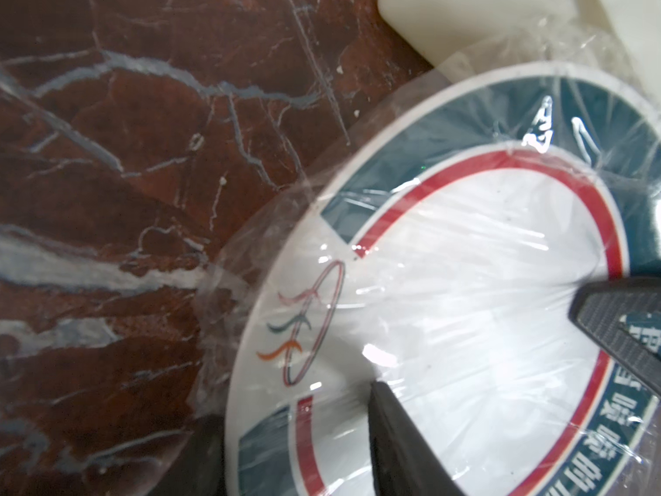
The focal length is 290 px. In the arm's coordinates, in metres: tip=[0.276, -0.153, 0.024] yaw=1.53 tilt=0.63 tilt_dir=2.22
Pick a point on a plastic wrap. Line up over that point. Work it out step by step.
Plastic wrap: at (506, 187)
Going straight down, the gripper lands at: (305, 398)
Gap right in the picture ≈ 0.055 m
Gap up in the picture ≈ 0.063 m
Picture right, in the arm's axes = (cos(yaw), sin(yaw)) = (cos(1.53), sin(1.53)) = (0.041, 0.999)
Picture up, in the arm's axes = (-sin(yaw), cos(yaw)) = (-0.999, 0.041)
Move = gap right × picture right + gap up × picture up = 0.055 × (0.041, 0.999) + 0.063 × (-0.999, 0.041) = (-0.061, 0.058) m
Target = tip + move = (0.276, -0.153) + (-0.061, 0.058) = (0.215, -0.095) m
Distance to move = √((-0.061)² + 0.058²) = 0.084 m
Lined up before the move (within 0.02 m)? 0.084 ≥ 0.02, so no
